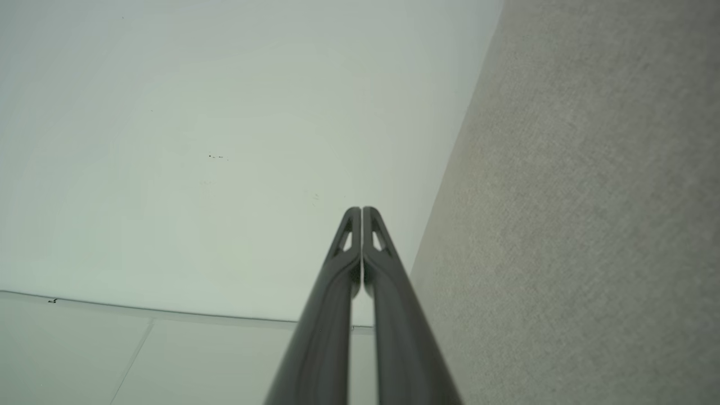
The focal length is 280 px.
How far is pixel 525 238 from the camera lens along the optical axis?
217 mm

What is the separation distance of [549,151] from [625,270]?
96 mm

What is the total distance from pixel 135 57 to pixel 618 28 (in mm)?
766

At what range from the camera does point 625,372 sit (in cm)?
13.3

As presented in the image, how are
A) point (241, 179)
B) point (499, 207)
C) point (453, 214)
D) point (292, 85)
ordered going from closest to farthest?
point (499, 207)
point (453, 214)
point (292, 85)
point (241, 179)

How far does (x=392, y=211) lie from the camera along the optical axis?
0.75 m

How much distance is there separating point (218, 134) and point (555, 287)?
0.69 m

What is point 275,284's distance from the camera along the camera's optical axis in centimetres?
95.6

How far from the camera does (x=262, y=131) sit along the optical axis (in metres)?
0.64

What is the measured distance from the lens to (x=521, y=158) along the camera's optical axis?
232 mm

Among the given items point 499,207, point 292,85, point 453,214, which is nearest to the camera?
point 499,207

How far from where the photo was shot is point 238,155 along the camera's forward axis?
0.68 m

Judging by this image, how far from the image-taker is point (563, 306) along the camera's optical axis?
0.574 ft

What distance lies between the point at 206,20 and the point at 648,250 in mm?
686

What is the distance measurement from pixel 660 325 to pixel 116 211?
1.04 metres

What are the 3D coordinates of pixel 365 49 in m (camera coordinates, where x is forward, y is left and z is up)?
(0.526, -0.012, 0.290)

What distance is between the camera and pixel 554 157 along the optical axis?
195 mm

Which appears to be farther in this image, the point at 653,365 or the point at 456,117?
the point at 456,117

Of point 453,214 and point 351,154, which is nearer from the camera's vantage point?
point 453,214

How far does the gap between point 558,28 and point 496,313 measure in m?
0.24

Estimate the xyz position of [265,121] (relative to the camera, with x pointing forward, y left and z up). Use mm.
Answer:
(623, 212, 177)

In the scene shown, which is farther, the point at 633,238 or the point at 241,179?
the point at 241,179

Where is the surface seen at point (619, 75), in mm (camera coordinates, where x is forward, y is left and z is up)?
(150, -150, 71)
